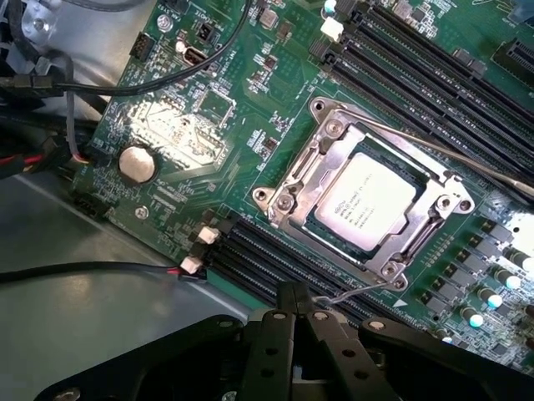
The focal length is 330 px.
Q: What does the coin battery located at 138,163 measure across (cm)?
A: About 2.2 cm
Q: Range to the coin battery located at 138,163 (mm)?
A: About 178 mm
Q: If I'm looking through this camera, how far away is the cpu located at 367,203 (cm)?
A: About 17.0 cm
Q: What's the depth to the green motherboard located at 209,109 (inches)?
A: About 6.8 in
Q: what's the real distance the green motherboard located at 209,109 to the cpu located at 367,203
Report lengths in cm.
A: About 9.6 cm
